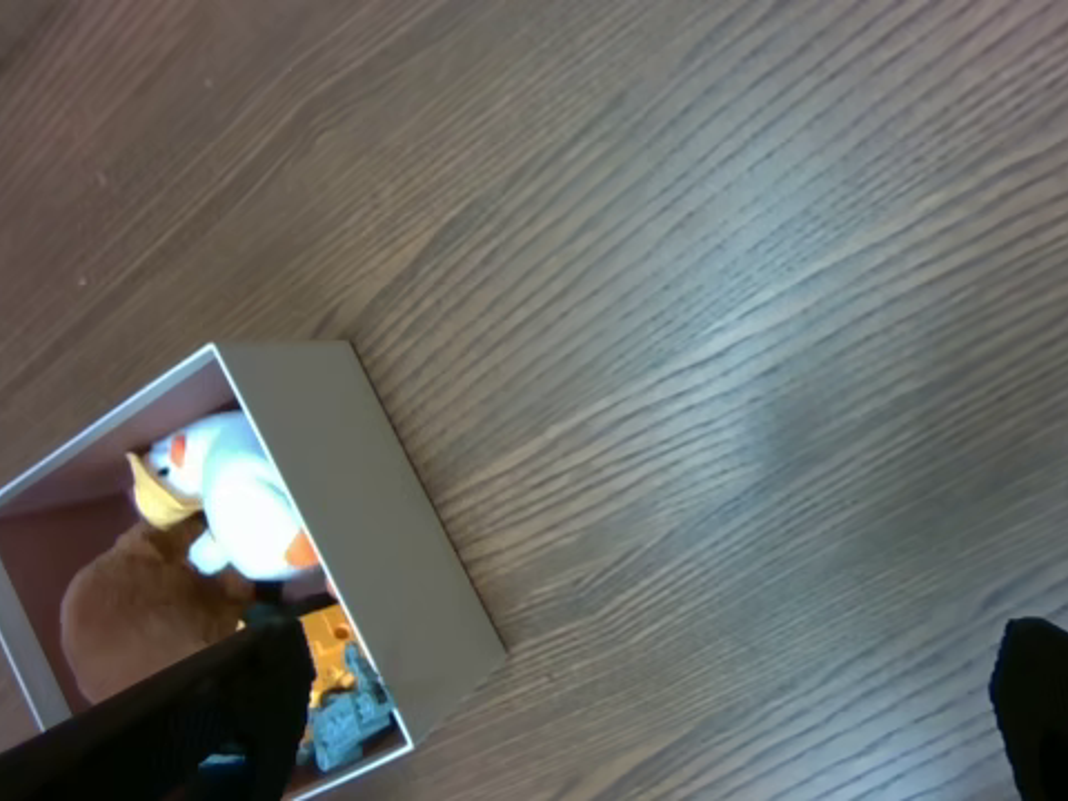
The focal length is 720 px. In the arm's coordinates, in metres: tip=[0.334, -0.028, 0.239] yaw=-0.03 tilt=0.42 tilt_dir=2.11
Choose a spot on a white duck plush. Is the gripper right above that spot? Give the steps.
White duck plush: at (205, 470)
Spot straight below the gripper: (769, 429)
Offset right in the picture ~ -0.267 m
Offset up in the picture ~ -0.023 m
Picture right, in the arm's axes = (cos(yaw), sin(yaw)) = (cos(-0.03), sin(-0.03)) = (1.000, -0.030)
Picture up, in the arm's axes = (-sin(yaw), cos(yaw)) = (0.030, 1.000)
Move = offset right * picture right + offset up * picture up = -0.267 * (1.000, -0.030) + (-0.023) * (0.030, 1.000) = (-0.268, -0.015) m
Goal = tip + move = (0.334, -0.028) + (-0.268, -0.015) = (0.066, -0.043) m
Length of the move = sqrt((-0.268)**2 + (-0.015)**2) = 0.268 m
Lined up (within 0.02 m)? 0.268 >= 0.02, so no
